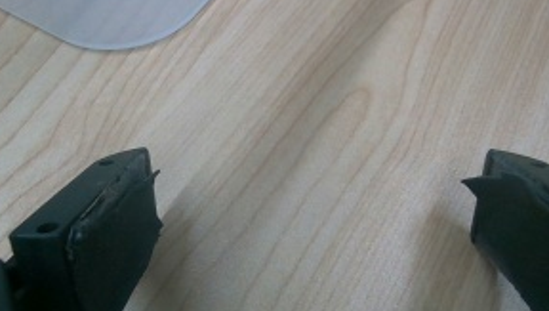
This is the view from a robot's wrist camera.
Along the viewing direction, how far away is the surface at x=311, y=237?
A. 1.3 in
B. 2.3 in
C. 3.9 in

C

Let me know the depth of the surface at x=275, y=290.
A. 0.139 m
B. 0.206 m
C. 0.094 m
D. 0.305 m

C

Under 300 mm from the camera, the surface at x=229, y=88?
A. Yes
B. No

A

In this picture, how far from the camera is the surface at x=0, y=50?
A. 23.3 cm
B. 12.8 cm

B

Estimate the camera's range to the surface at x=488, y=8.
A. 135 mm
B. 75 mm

A

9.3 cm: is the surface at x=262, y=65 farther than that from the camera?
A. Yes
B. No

A

